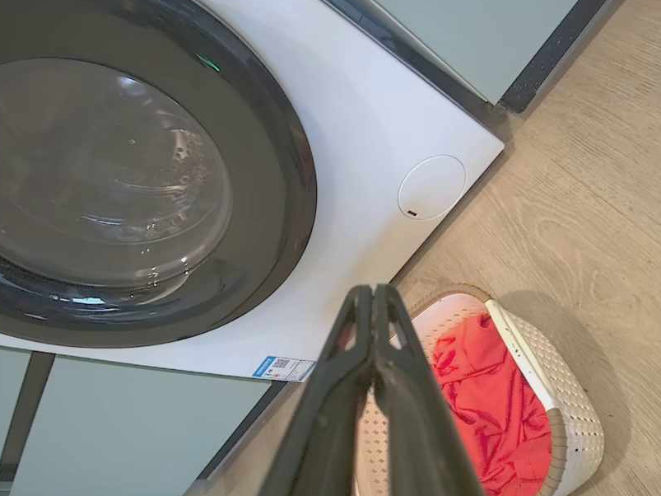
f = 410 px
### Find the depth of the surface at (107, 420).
Somewhere near 785 millimeters.

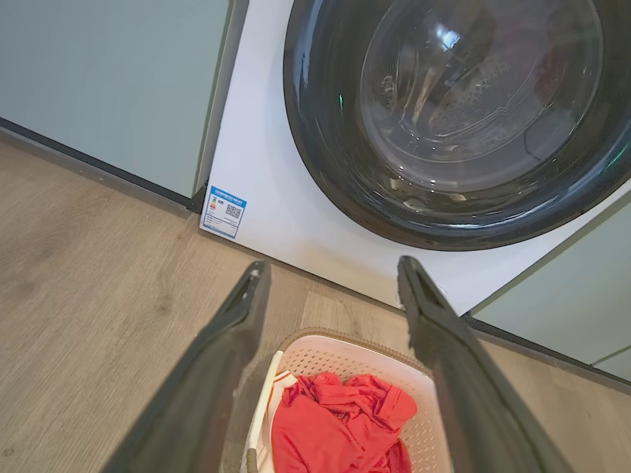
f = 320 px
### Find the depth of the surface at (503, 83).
Somewhere near 395 millimeters.

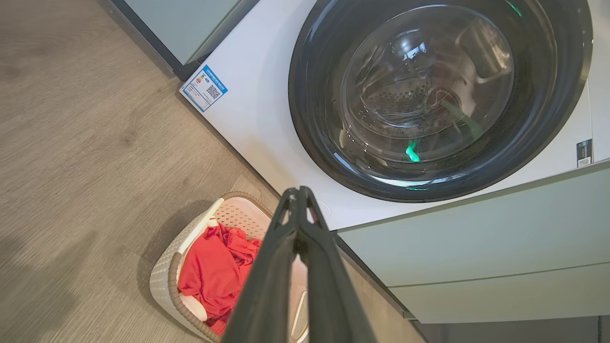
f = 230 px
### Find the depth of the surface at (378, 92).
Somewhere near 469 millimeters.

